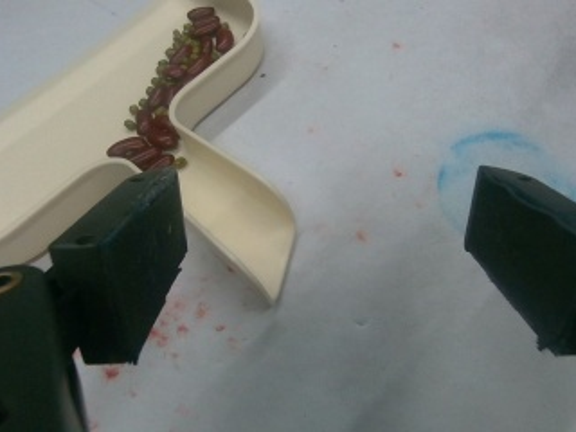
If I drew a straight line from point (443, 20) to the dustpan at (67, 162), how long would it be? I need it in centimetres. 18.7 centimetres
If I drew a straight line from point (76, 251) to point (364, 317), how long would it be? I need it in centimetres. 8.3 centimetres
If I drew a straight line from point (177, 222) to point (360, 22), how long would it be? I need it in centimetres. 14.7 centimetres
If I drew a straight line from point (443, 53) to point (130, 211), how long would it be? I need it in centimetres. 15.2 centimetres
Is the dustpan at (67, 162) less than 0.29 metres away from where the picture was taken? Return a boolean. True
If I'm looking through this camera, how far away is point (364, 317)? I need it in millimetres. 120 millimetres
